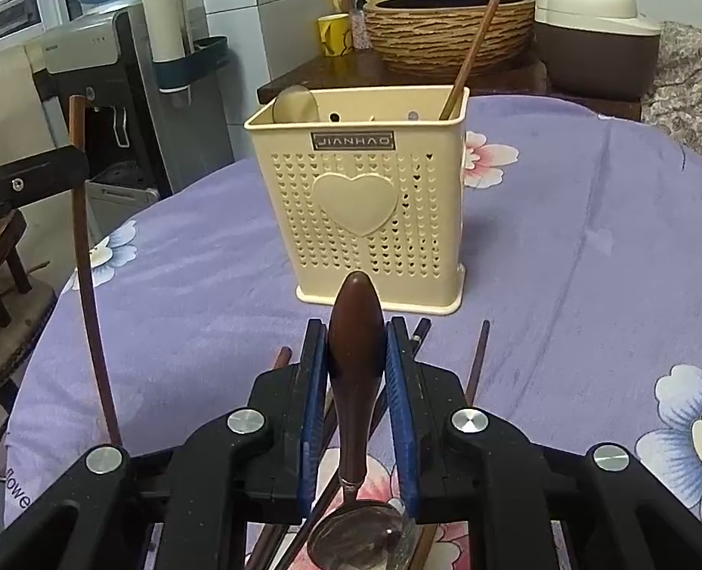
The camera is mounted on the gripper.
<question>Estimate the real-world distance between the spot at pixel [11, 265] and the cream utensil holder near [359, 196].
a) 60.3cm
b) 232.4cm
c) 118.4cm</question>
<answer>a) 60.3cm</answer>
<question>If I'm looking through this camera, how far away is the cream utensil holder near [359, 196]?
a) 29.5cm
b) 15.0cm
c) 7.6cm</question>
<answer>a) 29.5cm</answer>
<question>From where this photo was taken, how far away is the wooden-handled spoon near [355, 354]?
a) 18.9cm
b) 11.7cm</question>
<answer>b) 11.7cm</answer>
<question>At what distance from the camera does the spot at pixel [298, 21] appear?
a) 24.4cm
b) 63.3cm
c) 102.0cm
d) 39.3cm</question>
<answer>c) 102.0cm</answer>
<question>please estimate depth for the spot at pixel [396, 58]
a) 52.6cm
b) 85.0cm
c) 137.3cm</question>
<answer>b) 85.0cm</answer>
